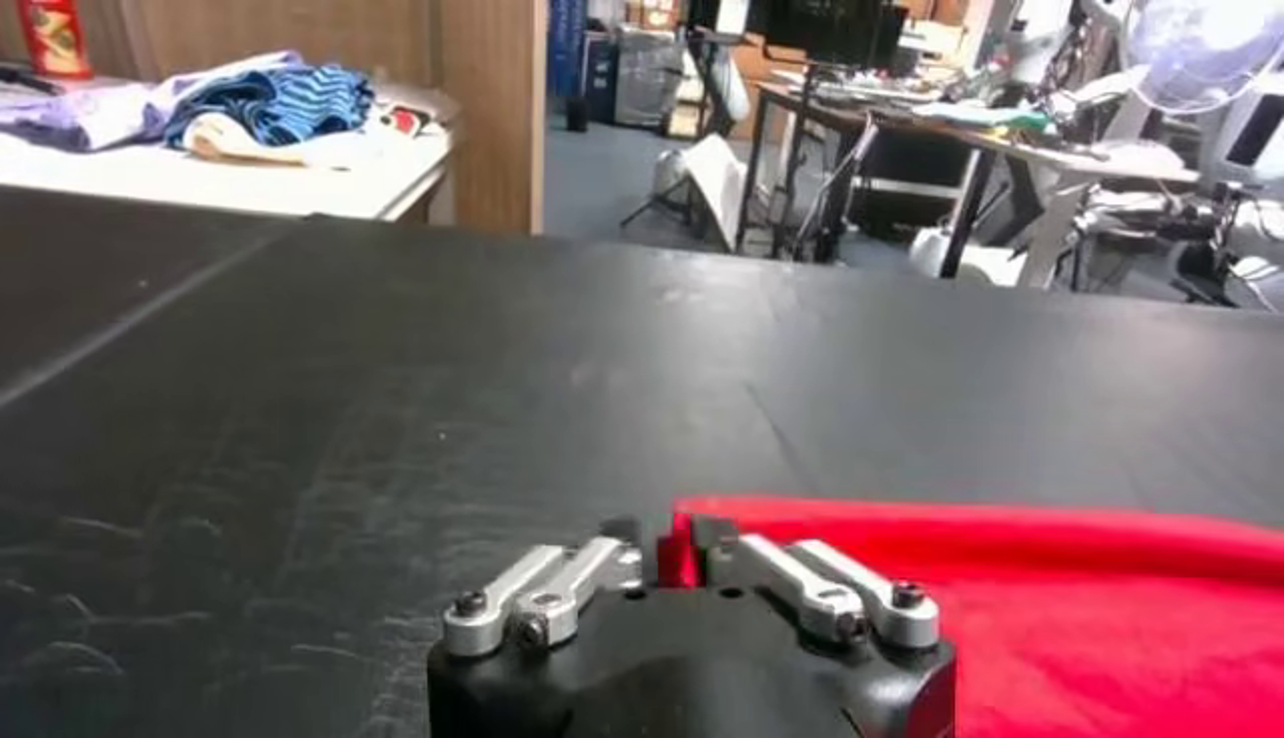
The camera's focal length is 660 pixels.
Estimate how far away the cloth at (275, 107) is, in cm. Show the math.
True size ≈ 20.5 cm
Opposite edges: (173, 116), (371, 99)
Apparent size = sqrt((371 - 173)^2 + (116 - 99)^2) = 199 px
Depth = focal length * true size / apparent size = 660 * 20.5 / 199 = 68.0 cm
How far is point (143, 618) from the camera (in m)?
0.196
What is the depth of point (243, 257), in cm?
44.6
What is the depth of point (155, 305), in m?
0.372
